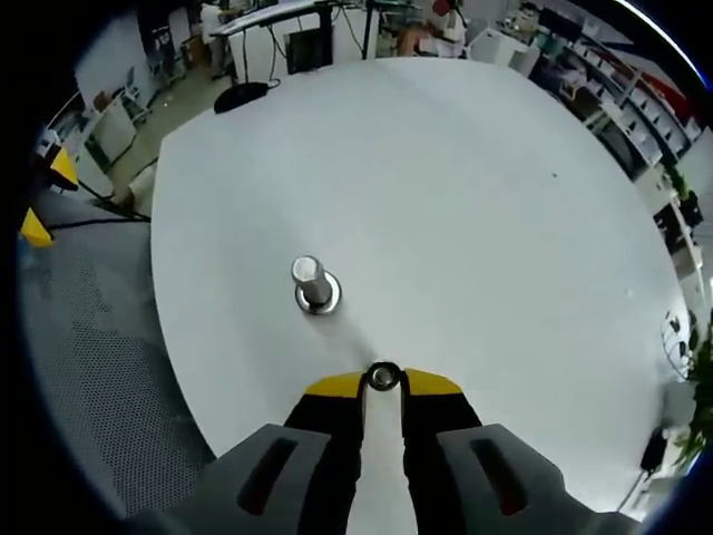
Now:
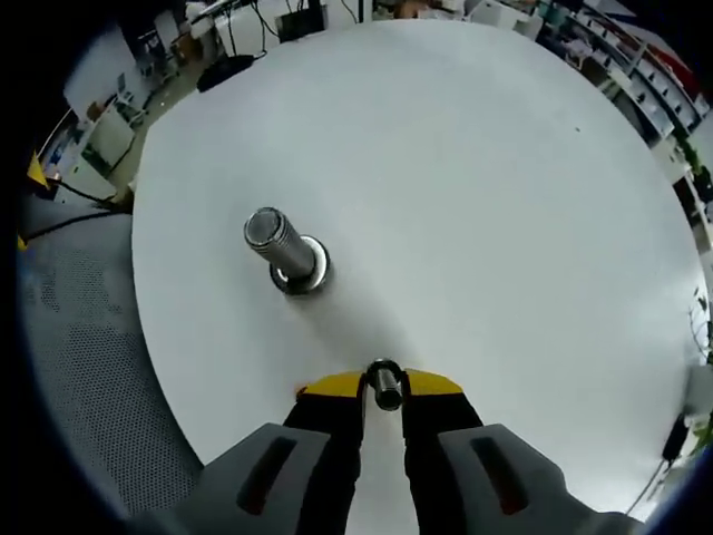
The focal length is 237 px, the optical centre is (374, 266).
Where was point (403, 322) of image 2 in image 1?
[396, 340]
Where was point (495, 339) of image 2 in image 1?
[467, 355]
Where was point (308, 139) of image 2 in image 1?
[320, 182]
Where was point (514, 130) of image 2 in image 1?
[496, 179]
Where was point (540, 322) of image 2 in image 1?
[506, 343]
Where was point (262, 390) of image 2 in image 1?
[280, 393]
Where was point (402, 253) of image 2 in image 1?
[397, 287]
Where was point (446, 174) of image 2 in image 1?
[434, 222]
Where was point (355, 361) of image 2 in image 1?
[358, 366]
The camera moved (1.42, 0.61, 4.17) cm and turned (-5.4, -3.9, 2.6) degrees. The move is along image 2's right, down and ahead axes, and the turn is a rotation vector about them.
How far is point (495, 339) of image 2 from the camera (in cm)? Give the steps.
Same point in image 1: (467, 355)
Lens distortion: too large to triangulate
Estimated depth ≈ 13.3 cm
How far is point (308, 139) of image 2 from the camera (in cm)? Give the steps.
Same point in image 1: (320, 182)
Lens distortion: too large to triangulate
Estimated depth ≈ 18.0 cm
